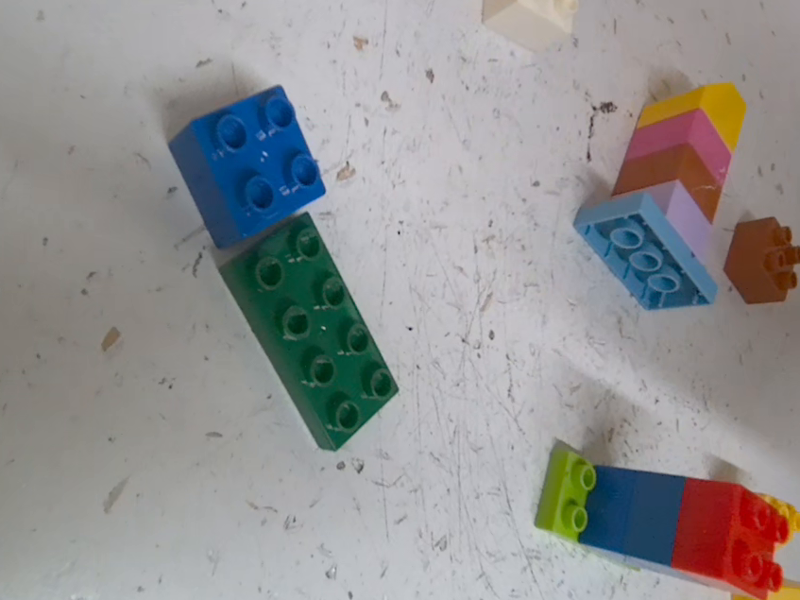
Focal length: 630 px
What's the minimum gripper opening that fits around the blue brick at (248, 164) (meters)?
Around 0.035 m, I'd say.
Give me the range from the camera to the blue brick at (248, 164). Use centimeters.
17.3 cm or so.
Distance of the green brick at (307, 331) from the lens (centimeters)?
Maybe 18.8 cm.
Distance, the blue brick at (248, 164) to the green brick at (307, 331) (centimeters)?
Looks like 4.7 cm.
